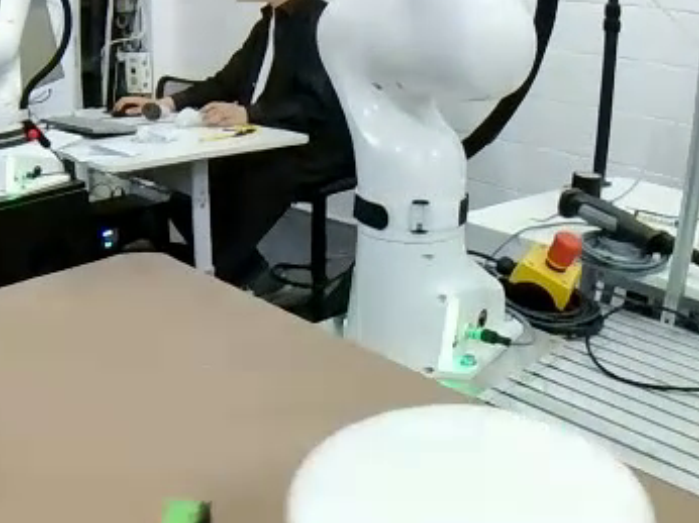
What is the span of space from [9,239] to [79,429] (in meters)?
1.346

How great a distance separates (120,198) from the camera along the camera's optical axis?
2543mm

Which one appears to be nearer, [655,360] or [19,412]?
[19,412]

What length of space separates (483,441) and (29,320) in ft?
1.808

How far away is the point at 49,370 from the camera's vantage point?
0.495 metres

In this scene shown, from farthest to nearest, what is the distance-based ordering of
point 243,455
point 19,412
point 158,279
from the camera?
point 158,279
point 19,412
point 243,455

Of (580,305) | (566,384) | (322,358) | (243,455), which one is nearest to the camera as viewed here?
(243,455)

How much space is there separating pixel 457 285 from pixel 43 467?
0.464 metres

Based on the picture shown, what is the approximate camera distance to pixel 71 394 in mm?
459

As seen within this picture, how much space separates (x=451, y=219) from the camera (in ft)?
2.332

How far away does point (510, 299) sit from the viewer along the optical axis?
915 millimetres

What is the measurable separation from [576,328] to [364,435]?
2.653ft

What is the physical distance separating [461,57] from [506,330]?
350 millimetres

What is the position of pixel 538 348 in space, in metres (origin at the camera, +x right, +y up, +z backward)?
(0.218, -0.099, -0.822)

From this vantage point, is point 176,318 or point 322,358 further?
point 176,318

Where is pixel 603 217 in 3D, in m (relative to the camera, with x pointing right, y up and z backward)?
(0.371, 0.069, -1.033)

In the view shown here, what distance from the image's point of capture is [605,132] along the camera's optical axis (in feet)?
4.768

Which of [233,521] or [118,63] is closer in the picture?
[233,521]

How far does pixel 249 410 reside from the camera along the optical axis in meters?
0.445

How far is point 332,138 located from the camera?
90.54 inches

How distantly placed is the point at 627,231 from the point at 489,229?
219 millimetres

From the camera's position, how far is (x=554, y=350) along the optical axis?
32.66 inches

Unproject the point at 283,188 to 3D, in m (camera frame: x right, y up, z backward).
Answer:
(-0.211, 0.235, -2.342)
